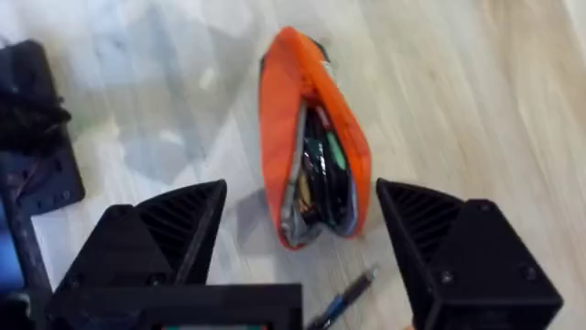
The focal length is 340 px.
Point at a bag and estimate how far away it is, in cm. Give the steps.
Position in the image: (316, 151)
Edge pixels: (309, 37), (320, 231)
Size in pixels = sqrt((320 - 309)**2 + (231 - 37)**2) = 194 px
Physical size ~ 20.6 cm
Distance = focal length * physical size / size in pixels = 340 * 20.6 / 194 = 36.1 cm
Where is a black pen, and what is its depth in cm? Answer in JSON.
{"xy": [344, 299], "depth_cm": 37.8}
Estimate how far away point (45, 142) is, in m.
0.39
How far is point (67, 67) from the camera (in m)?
0.41
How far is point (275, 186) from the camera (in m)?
0.31
